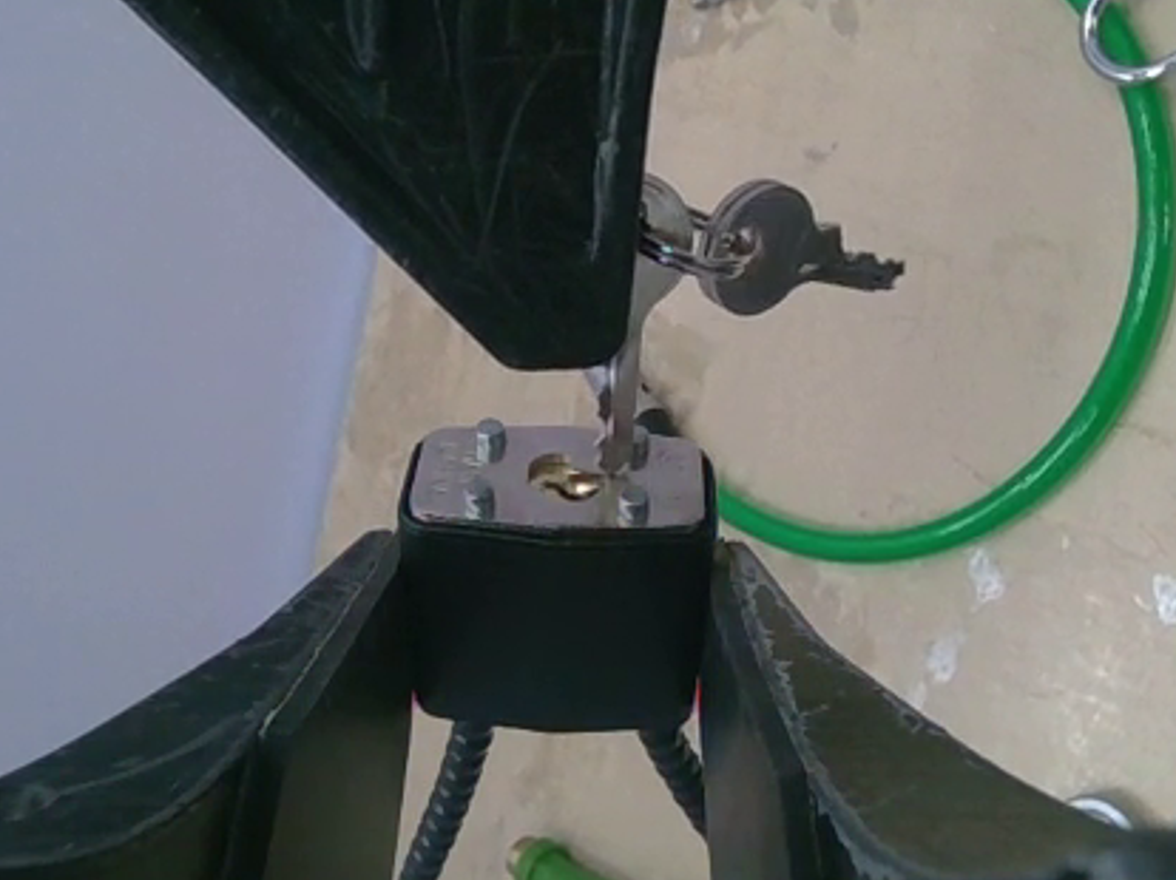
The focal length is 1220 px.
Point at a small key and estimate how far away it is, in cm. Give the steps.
Location: (785, 248)
Edge pixels: (758, 314), (819, 225)
Apparent size = sqrt((819 - 758)**2 + (314 - 225)**2) = 108 px
Real size ~ 1.1 cm
Distance from the camera = focal length * real size / apparent size = 1220 * 1.1 / 108 = 12.4 cm
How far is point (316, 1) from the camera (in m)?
0.097
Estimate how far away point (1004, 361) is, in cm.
45.4
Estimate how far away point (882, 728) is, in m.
0.087
